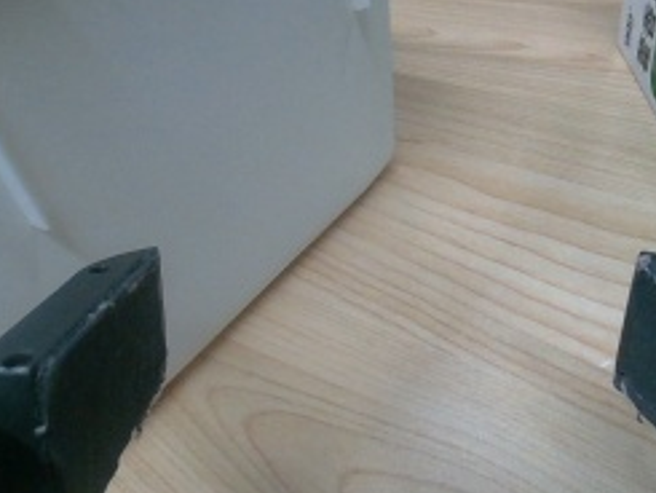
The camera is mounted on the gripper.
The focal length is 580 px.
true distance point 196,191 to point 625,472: 4.6 inches
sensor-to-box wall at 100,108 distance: 4.4 inches
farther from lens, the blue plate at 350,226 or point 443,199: not found
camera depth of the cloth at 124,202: not in this picture
